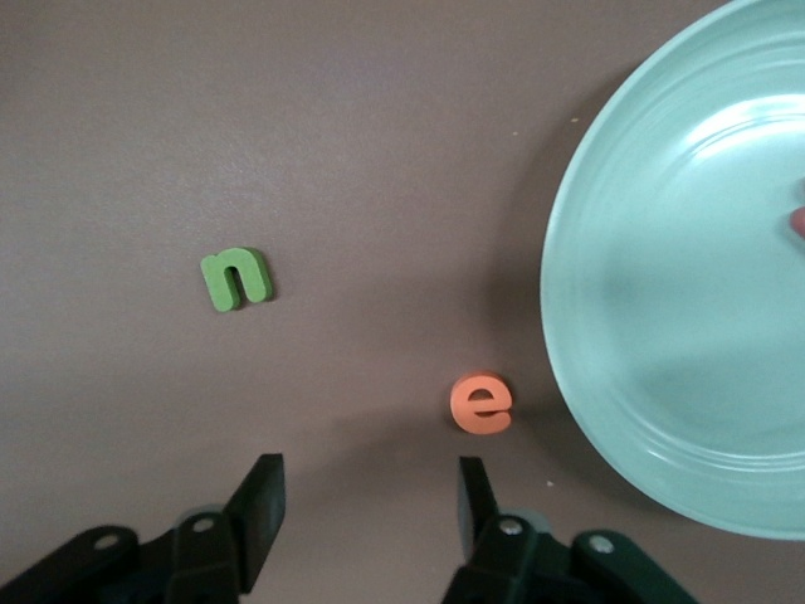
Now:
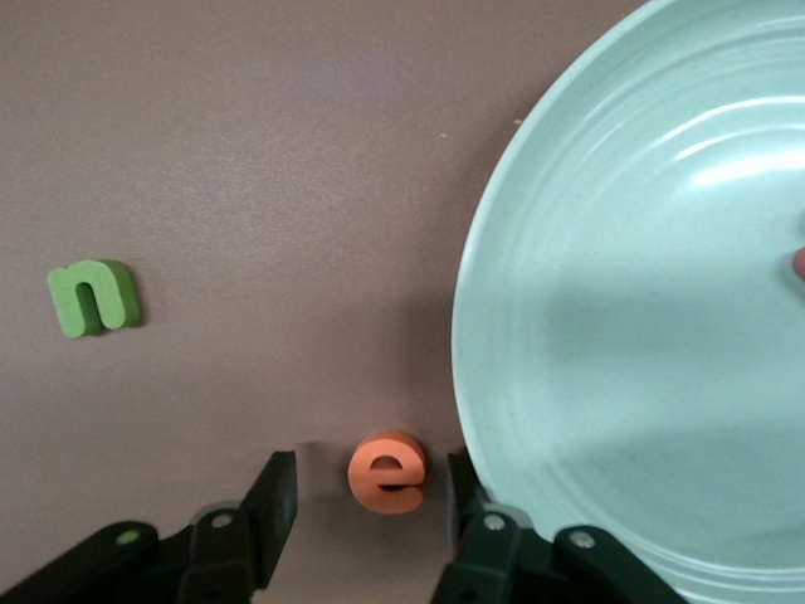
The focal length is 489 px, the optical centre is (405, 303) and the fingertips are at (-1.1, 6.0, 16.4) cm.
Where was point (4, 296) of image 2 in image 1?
[159, 282]
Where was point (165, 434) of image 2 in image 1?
[298, 385]
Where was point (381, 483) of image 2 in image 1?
[477, 410]
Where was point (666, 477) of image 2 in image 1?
[695, 392]
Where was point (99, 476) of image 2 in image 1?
[246, 423]
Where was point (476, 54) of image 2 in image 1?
[539, 68]
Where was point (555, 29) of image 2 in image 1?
[603, 44]
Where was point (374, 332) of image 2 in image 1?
[465, 293]
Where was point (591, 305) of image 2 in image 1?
[637, 262]
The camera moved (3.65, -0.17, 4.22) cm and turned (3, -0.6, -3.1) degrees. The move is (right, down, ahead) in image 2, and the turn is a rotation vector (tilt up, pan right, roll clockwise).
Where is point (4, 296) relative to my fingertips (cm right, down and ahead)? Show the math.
Same point in image 1: (159, 282)
Lens distortion: small
Corrected for the turn = (159, 282) rotated by (-3, 0.6, 3.1) degrees = (167, 295)
Parallax in x = 167 - 4 = 163 px
Pixels from centre = 167 - 405 = -238 px
Depth = (focal length * move right - pixels from centre * move ahead) / parallax = (489 * 3.65 - (-238) * 4.22) / 163 = (1784.85 - (-1004.36)) / 163 = 2789.21 / 163 = 17.1 cm
Right of the camera ≈ -14.2 cm
Down from the camera ≈ -0.3 cm
Offset = (right, down, depth) - fingertips = (-14.2, -0.3, 17.1) - (-1.1, 6.0, 16.4) = (-13.1, -6.3, 0.7) cm
Would the fingertips close on that exact spot? no
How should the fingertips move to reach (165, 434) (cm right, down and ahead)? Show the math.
Same point in image 1: (298, 385)
Lens distortion: small
Corrected for the turn = (298, 385) rotated by (-3, 0.6, 3.1) degrees = (297, 406)
Parallax in x = 297 - 165 = 132 px
Pixels from centre = 297 - 405 = -108 px
Depth = (focal length * move right - pixels from centre * move ahead) / parallax = (489 * 3.65 - (-108) * 4.22) / 132 = (1784.85 - (-455.76)) / 132 = 2240.61 / 132 = 17.0 cm
Right of the camera = (x - centre x) * depth / focal length = (165 - 405) * 17.0 / 489 = -8.3 cm
Down from the camera = (y - centre y) * depth / focal length = (434 - 303) * 17.0 / 489 = 4.6 cm
Offset = (right, down, depth) - fingertips = (-8.3, 4.6, 17.0) - (-1.1, 6.0, 16.4) = (-7.2, -1.4, 0.6) cm
Would the fingertips close on that exact spot? no
